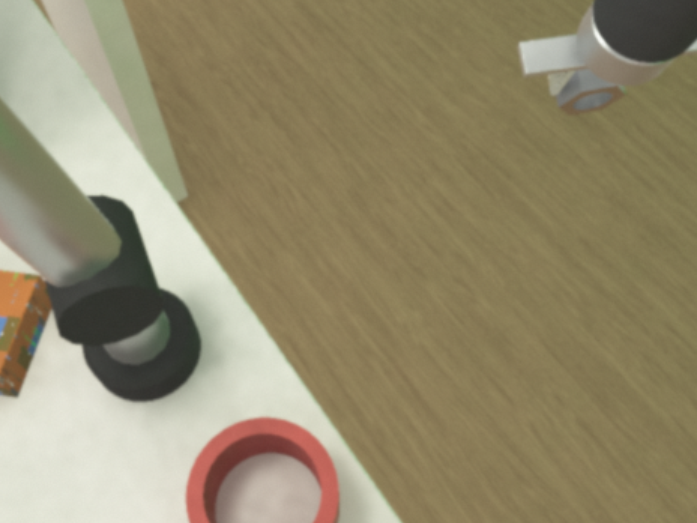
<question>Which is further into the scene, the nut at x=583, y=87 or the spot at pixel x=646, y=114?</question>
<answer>the spot at pixel x=646, y=114</answer>
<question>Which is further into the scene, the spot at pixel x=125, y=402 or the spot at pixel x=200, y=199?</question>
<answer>the spot at pixel x=200, y=199</answer>
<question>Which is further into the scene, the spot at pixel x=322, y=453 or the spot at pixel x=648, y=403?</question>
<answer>the spot at pixel x=648, y=403</answer>
